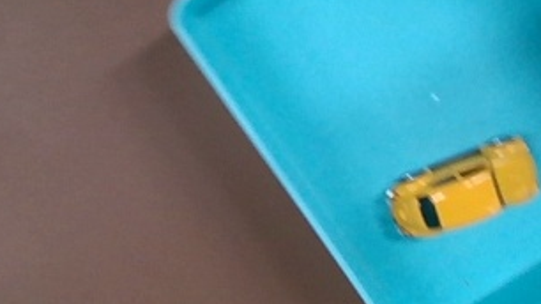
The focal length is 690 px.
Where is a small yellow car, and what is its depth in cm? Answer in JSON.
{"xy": [462, 191], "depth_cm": 48.3}
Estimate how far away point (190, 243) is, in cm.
52.1
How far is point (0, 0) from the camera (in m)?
0.490
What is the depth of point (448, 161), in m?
0.509
